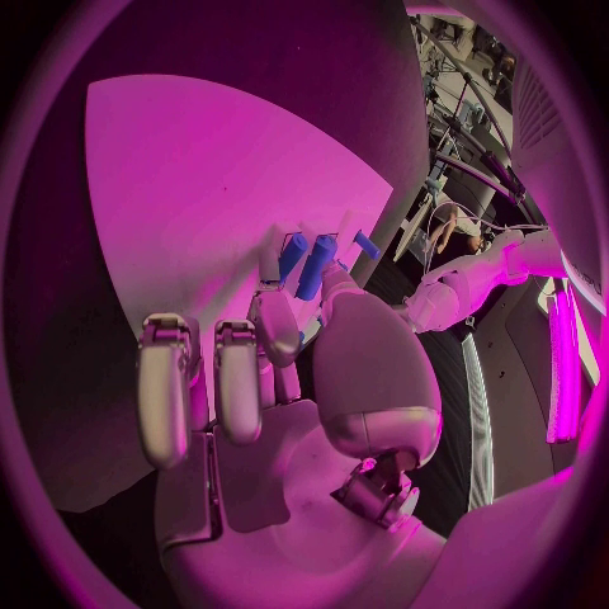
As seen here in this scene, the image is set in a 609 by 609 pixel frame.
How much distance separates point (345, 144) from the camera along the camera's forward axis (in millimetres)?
124

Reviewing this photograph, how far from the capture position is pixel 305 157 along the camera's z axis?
0.106 metres

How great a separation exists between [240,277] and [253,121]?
90 millimetres

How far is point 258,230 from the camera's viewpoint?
0.117 meters

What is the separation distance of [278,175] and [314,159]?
0.034 metres

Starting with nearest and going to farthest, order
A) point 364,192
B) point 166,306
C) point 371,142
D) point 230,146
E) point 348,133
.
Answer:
point 230,146 → point 166,306 → point 348,133 → point 371,142 → point 364,192

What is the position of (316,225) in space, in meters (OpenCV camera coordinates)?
(0.017, -0.064, 0.166)

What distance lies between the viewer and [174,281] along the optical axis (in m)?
0.086

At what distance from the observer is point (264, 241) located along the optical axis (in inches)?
5.06

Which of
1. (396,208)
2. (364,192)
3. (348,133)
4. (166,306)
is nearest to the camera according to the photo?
(166,306)

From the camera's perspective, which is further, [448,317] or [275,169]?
[448,317]

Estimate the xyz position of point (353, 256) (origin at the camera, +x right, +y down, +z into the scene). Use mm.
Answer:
(103, -73, 316)

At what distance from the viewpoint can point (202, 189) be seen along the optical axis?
0.233ft

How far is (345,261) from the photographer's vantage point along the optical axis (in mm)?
295

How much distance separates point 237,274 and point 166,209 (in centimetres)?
6.9

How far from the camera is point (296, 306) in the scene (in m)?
0.253

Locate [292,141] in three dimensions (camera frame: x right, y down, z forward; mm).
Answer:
(-5, -84, 90)

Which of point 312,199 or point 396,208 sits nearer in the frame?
point 312,199

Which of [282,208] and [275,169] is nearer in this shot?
[275,169]

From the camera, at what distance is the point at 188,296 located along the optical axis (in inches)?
3.97

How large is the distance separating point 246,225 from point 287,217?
37mm

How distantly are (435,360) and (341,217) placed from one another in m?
2.167
